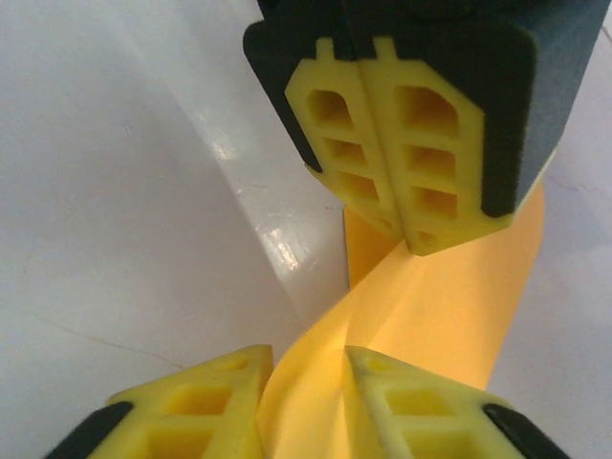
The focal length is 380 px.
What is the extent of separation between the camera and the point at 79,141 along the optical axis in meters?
0.122

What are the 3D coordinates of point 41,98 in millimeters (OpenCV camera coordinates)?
(-86, -43, 121)

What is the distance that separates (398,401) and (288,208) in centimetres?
9.3

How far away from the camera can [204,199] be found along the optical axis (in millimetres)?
136

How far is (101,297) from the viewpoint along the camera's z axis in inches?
4.36

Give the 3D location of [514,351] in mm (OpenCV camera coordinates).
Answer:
(105, 61, 185)

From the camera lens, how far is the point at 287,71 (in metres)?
0.071

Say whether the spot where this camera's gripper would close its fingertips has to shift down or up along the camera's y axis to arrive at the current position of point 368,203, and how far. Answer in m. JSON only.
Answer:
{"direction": "up", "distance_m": 0.040}

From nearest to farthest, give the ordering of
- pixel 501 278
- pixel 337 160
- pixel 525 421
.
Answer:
pixel 525 421 → pixel 337 160 → pixel 501 278

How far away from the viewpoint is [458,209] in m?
0.076

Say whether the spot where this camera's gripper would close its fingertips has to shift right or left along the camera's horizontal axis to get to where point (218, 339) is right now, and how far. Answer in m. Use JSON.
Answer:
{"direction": "left", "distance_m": 0.029}

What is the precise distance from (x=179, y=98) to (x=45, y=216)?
6.4 cm

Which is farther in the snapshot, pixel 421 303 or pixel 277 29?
pixel 421 303

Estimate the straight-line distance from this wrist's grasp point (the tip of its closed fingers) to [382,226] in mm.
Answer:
41

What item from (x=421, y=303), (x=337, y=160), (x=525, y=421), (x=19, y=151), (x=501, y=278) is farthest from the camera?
(x=501, y=278)

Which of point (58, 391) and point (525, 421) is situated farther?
point (58, 391)

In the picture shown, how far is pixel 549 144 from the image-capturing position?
6.6 cm

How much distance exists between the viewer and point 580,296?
229mm

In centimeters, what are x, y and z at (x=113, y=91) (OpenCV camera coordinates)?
(-6.8, -4.9, 13.3)

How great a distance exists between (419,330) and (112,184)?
0.123m

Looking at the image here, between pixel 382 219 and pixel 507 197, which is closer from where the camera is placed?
pixel 507 197

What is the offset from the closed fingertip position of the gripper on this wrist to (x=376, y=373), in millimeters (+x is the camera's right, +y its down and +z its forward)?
(13, -5, -19)

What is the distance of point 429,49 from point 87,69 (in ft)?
0.419

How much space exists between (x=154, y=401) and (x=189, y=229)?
0.238 feet

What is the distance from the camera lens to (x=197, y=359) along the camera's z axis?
117mm

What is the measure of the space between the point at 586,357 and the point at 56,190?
269mm

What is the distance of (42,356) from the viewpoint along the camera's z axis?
10.0 centimetres
